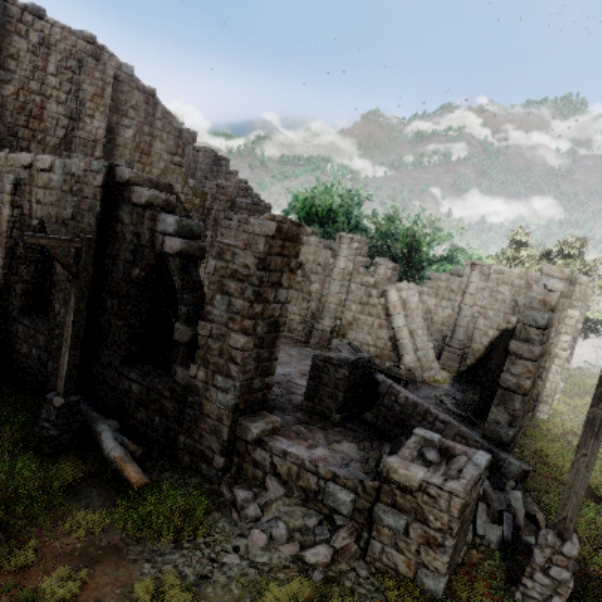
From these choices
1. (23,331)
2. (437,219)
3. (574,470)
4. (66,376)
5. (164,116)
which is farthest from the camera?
(437,219)

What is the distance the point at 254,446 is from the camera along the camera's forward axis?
984 centimetres

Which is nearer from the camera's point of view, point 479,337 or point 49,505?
point 49,505

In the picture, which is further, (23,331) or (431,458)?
(23,331)

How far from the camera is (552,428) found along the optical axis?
17928 mm

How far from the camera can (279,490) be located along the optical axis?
9.06 meters

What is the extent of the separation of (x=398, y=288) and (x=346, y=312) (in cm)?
313

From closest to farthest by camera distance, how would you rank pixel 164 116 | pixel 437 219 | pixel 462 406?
1. pixel 462 406
2. pixel 164 116
3. pixel 437 219

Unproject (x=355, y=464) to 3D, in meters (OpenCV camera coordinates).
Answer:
(1.34, 4.07, 11.74)

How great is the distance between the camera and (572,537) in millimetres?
7873

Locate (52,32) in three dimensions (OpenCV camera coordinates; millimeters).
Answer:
(-10231, -11031, 19742)

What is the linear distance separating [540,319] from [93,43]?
2120 cm

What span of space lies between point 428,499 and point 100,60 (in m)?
22.8

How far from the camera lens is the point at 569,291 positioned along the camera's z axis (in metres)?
17.5

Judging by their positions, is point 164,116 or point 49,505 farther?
point 164,116

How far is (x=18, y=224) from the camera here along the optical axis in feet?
48.9

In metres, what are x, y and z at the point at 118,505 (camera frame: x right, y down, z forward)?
(-3.11, 3.50, 7.93)

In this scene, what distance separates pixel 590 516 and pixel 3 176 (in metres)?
18.9

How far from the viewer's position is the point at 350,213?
136ft

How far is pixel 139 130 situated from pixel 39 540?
69.7ft

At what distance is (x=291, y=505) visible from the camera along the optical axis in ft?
28.8

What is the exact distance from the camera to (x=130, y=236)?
472 inches

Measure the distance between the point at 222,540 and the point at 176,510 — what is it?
940 mm
